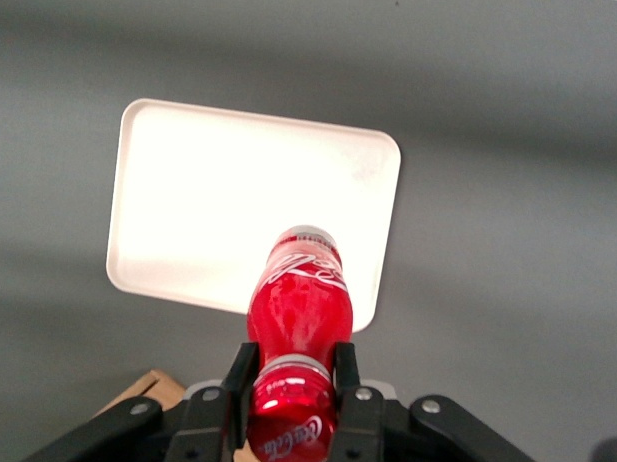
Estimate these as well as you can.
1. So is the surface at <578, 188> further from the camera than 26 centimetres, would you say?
yes
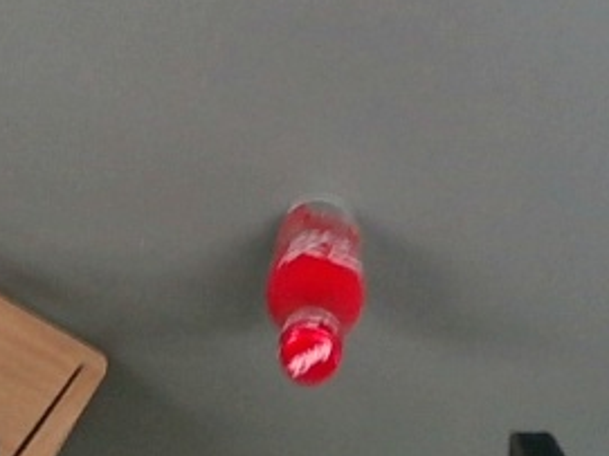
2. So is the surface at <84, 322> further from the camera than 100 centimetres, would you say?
no
